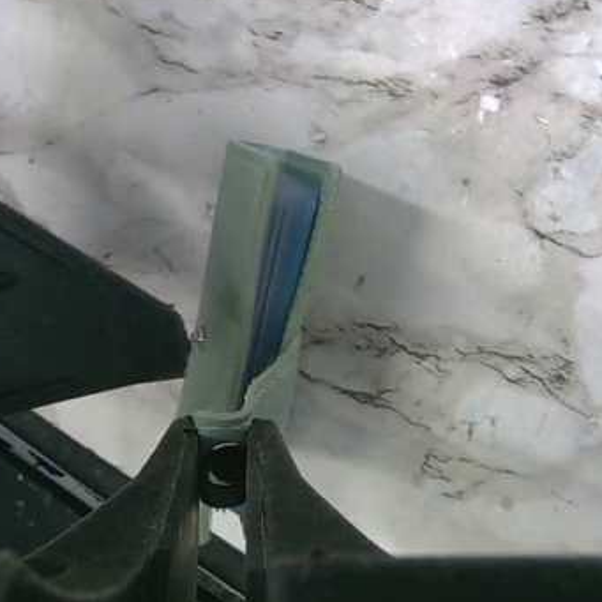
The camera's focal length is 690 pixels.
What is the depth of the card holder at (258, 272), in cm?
18.6
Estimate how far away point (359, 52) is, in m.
0.210
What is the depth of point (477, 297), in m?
0.205
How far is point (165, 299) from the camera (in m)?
0.258
